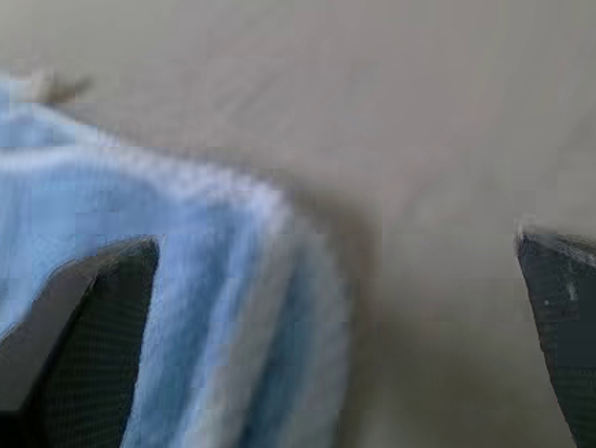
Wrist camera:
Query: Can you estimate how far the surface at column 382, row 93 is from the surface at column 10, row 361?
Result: Around 4.6in, point to point.
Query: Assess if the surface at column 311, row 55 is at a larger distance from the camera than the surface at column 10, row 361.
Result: yes
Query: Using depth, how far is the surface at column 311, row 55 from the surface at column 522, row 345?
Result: Straight line: 4.5in.
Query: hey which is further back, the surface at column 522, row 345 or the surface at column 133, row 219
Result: The surface at column 133, row 219 is more distant.
